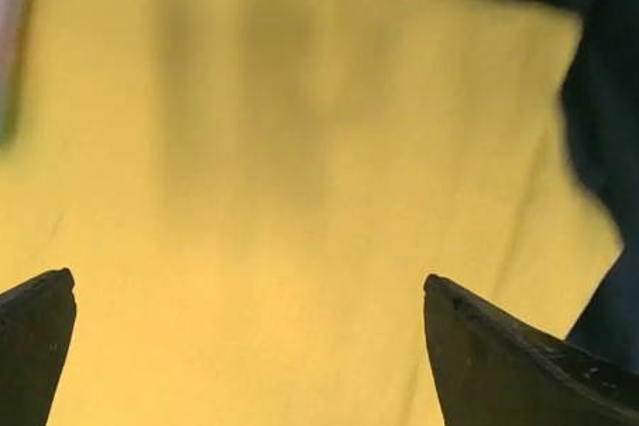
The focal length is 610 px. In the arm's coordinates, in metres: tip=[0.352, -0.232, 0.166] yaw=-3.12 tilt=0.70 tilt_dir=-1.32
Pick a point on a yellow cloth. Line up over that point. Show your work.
Yellow cloth: at (287, 148)
Spot straight below the gripper: (301, 207)
Offset right in the image ≈ -0.007 m
Offset up in the image ≈ 0.022 m
Image right, in the arm's axes = (cos(yaw), sin(yaw)) = (cos(-3.12), sin(-3.12)) = (-1.000, -0.022)
Image up, in the arm's axes = (-sin(yaw), cos(yaw)) = (0.022, -1.000)
Move = offset right * image right + offset up * image up = -0.007 * (-1.000, -0.022) + 0.022 * (0.022, -1.000) = (0.007, -0.022) m
New position = tip + move = (0.352, -0.232) + (0.007, -0.022) = (0.359, -0.254) m
Distance to move = sqrt(0.007^2 + (-0.022)^2) = 0.023 m
Lined up before moving (within 0.02 m)? 0.023 >= 0.02, so no
